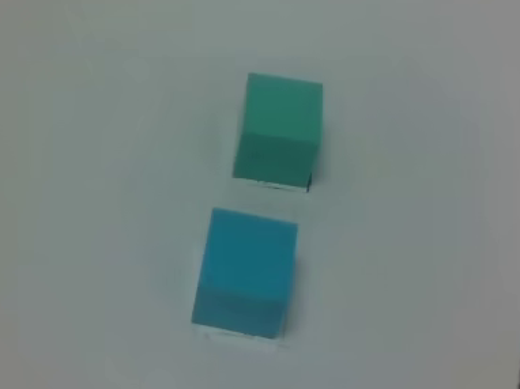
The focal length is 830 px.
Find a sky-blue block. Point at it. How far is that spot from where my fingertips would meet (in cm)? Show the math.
Where the fingertips would meet: at (211, 363), depth ≈ 12.0 cm
Sky-blue block: at (247, 268), depth ≈ 36.0 cm
Forward = object depth − fingertip depth = 36.0 − 12.0 = 24.0 cm
Right of the fingertips ≈ 2.0 cm
Down from the fingertips ≈ 1.8 cm
Straight-line distance = √(forward² + right² + down²) = √(24.0² + 2.0² + 1.8²) = 24.2 cm
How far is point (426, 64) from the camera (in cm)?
51.3
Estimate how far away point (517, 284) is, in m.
0.418
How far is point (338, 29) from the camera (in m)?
0.525
